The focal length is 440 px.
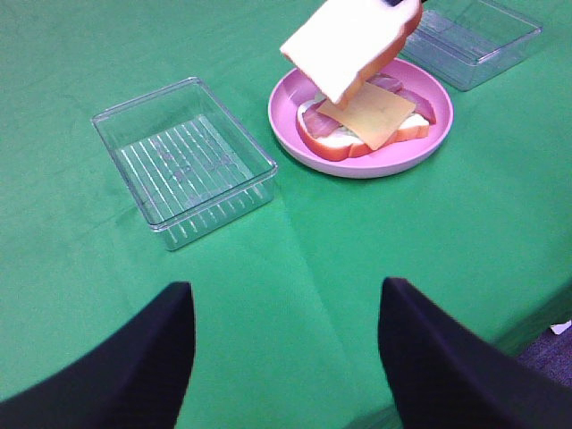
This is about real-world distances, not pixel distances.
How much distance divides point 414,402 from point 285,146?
40.6 centimetres

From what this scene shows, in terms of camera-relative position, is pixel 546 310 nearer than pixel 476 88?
Yes

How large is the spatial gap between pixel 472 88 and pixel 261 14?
1.169 feet

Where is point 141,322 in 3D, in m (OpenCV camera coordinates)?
(-0.030, 0.027, 0.093)

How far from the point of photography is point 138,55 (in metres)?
0.664

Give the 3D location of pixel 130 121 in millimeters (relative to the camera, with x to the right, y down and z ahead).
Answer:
(-181, -86, 521)

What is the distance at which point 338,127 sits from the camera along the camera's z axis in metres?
0.498

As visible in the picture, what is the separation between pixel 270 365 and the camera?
0.355 m

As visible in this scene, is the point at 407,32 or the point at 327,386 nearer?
the point at 327,386

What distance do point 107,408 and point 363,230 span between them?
0.386 meters

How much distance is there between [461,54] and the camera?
21.40 inches

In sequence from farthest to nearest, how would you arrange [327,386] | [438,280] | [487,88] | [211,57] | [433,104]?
[211,57] > [487,88] > [433,104] > [438,280] > [327,386]

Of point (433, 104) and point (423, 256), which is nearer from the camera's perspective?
point (423, 256)

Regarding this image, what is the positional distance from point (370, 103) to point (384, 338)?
0.429 meters

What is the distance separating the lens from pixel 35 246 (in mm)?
443

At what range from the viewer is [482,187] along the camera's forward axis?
0.465 m

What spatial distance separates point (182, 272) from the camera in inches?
16.34

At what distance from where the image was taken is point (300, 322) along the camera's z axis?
37.7 cm

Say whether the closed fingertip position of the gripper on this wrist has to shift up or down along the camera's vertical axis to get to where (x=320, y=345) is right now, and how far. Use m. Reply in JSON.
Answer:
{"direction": "down", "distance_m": 0.092}

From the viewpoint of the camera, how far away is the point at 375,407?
1.096 ft

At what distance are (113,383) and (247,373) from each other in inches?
11.88

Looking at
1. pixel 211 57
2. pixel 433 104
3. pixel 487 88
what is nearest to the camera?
pixel 433 104

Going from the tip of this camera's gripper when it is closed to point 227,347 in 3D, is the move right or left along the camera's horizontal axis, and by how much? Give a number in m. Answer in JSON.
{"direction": "left", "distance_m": 0.047}

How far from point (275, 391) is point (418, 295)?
27.1 cm

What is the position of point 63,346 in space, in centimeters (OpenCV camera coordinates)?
(-18.5, 12.7, 37.4)

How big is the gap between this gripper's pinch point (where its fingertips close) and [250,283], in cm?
28.8

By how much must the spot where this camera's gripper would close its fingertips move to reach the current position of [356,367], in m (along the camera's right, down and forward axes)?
(0.057, 0.105, 0.230)
